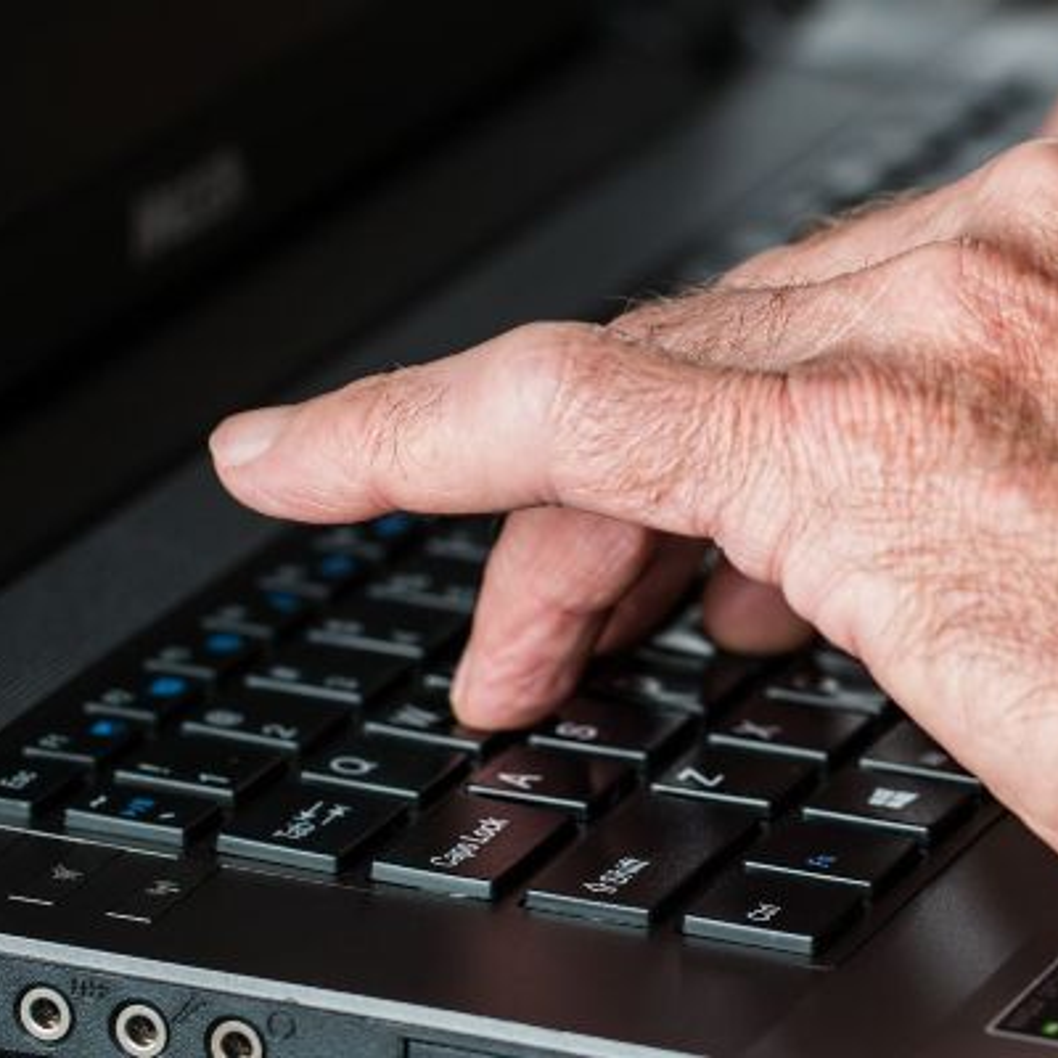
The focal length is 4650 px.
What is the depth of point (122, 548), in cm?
62.8
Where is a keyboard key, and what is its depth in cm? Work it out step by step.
Position in the image: (638, 860)
Edge pixels: (530, 908), (749, 815)
Span in the image = sqrt((749 - 530)**2 + (908 - 815)**2) = 238 px
Real span ~ 2.8 cm
Distance from the camera = focal length * real span / span in the image = 4650 * 2.8 / 238 = 54.7 cm
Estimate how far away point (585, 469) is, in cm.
55.0
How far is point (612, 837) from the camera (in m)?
0.554
